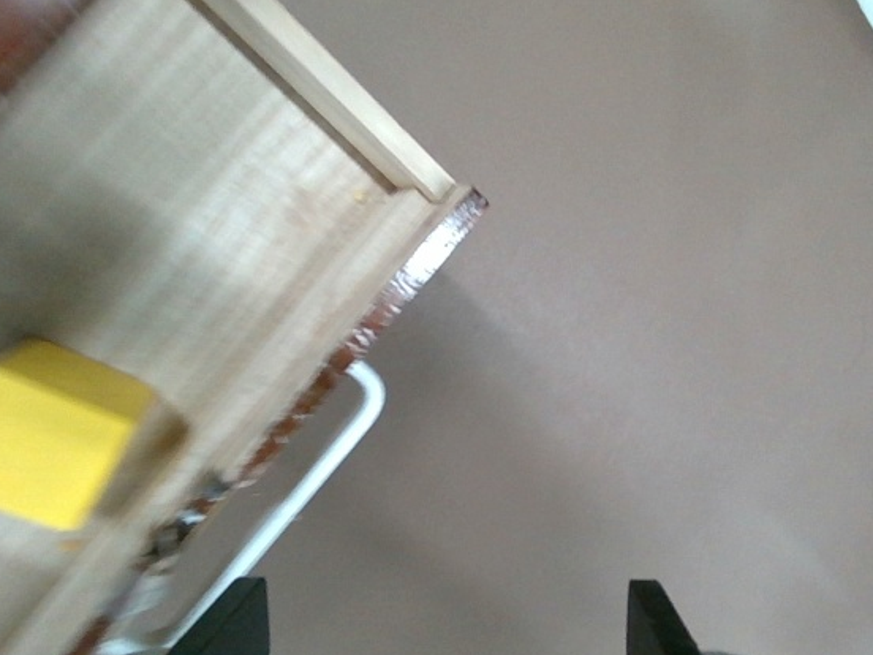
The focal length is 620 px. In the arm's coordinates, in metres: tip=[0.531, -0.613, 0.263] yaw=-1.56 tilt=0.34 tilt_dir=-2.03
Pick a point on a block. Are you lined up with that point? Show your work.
Block: at (54, 437)
Spot straight below the gripper: (349, 384)
Error right in the picture ≈ -0.120 m
Error up in the picture ≈ 0.029 m (measured parallel to the ground, though from here the point appears below the landing spot)
Picture right, in the arm's axes = (cos(yaw), sin(yaw)) = (cos(-1.56), sin(-1.56)) = (0.011, -1.000)
Picture up, in the arm's axes = (-sin(yaw), cos(yaw)) = (1.000, 0.011)
Move = error right × picture right + error up × picture up = -0.120 × (0.011, -1.000) + 0.029 × (1.000, 0.011) = (0.028, 0.120) m
New position = tip + move = (0.531, -0.613) + (0.028, 0.120) = (0.559, -0.493) m
Distance to move = √(0.028² + 0.120²) = 0.123 m
Lined up (within 0.02 m)? 0.123 ≥ 0.02, so no
